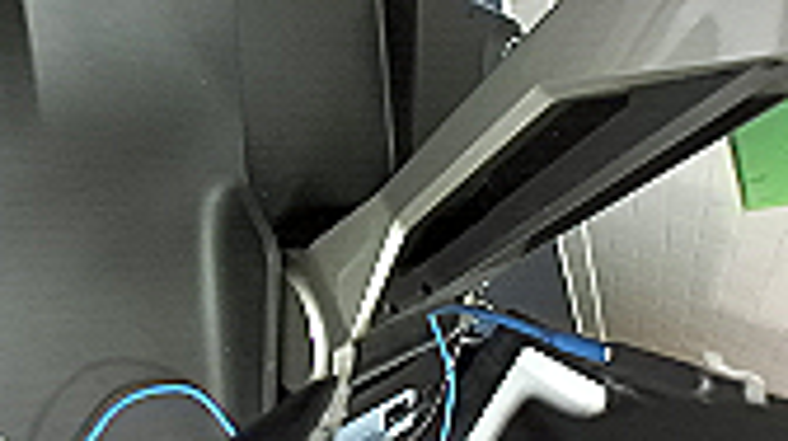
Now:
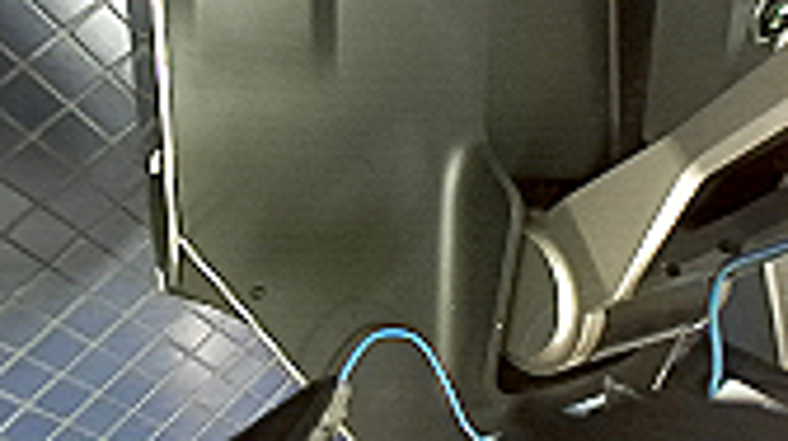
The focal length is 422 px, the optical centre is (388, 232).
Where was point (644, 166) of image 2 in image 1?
[366, 218]
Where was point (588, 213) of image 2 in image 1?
[329, 259]
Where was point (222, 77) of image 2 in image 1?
out of view
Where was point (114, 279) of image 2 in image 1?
out of view
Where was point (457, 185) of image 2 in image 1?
[216, 229]
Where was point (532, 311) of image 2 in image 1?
[300, 347]
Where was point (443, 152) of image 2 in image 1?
[198, 194]
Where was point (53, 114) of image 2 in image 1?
out of view
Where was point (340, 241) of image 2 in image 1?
[73, 304]
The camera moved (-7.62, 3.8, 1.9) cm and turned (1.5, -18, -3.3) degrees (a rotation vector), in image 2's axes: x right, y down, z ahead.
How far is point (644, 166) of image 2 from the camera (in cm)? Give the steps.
In image 1: (366, 218)
Lens distortion: small
With the camera's turn undone = (366, 218) rotated by (-1.5, 18, 3.3) degrees = (502, 232)
Disparity in x = 502 - 644 = -142 px
Pixels from centre = 502 - 388 = 114 px
Depth = (focal length · move right - pixels from centre · move ahead) / disparity = (422 · (-7.62) - 114 · 1.9) / (-142) = (-3215.64 - 216.6) / (-142) = -3432.24 / (-142) = 24.2 cm
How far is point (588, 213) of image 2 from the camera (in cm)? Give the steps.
In image 1: (329, 259)
Lens distortion: small
With the camera's turn undone = (329, 259) rotated by (-1.5, 18, 3.3) degrees = (461, 271)
Disparity in x = 461 - 588 = -127 px
Pixels from centre = 461 - 388 = 73 px
Depth = (focal length · move right - pixels from centre · move ahead) / disparity = (422 · (-7.62) - 73 · 1.9) / (-127) = (-3215.64 - 138.7) / (-127) = -3354.34 / (-127) = 26.4 cm
